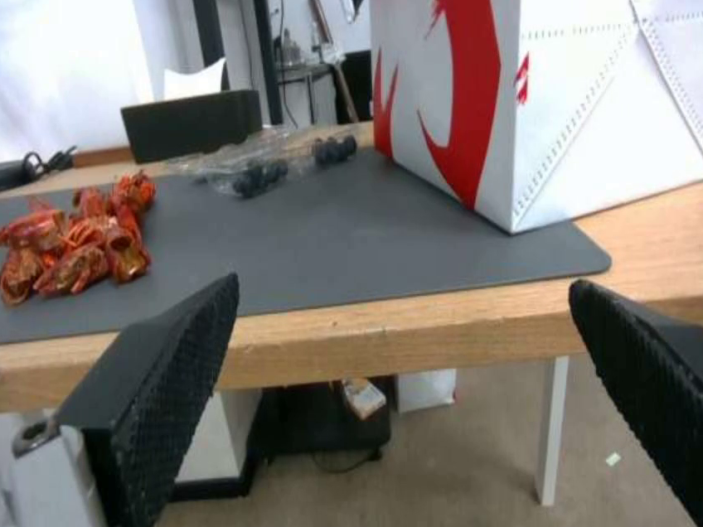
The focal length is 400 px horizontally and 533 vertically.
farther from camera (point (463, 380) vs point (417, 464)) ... Point (463, 380)
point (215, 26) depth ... 95.4 cm
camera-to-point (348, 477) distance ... 114.4 cm
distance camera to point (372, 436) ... 118.4 cm
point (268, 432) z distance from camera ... 125.2 cm
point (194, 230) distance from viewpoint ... 38.6 cm
